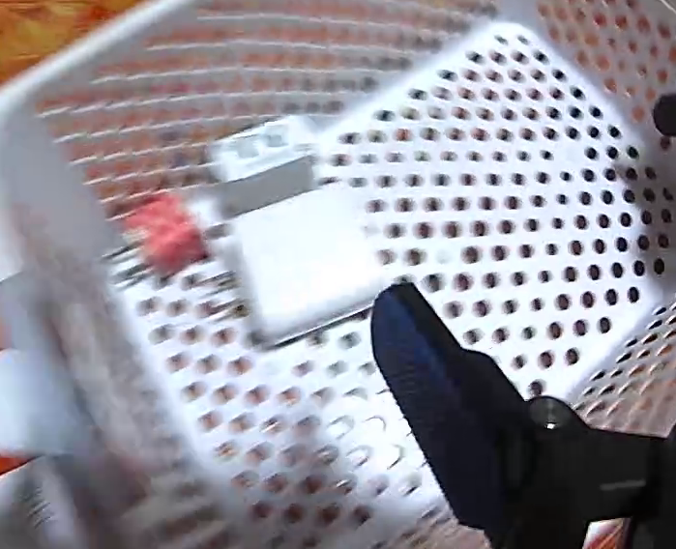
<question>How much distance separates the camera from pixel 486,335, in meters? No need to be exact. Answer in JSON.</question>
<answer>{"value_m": 0.27}</answer>
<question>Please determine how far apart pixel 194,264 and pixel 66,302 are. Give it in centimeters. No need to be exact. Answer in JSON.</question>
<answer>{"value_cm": 9}</answer>
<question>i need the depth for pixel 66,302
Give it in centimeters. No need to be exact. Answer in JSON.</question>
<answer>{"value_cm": 19}</answer>
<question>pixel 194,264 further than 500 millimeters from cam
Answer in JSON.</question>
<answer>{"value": false}</answer>
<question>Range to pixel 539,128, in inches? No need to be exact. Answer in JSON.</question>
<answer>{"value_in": 12}</answer>
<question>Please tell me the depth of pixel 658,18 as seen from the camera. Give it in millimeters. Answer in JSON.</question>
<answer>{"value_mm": 249}</answer>
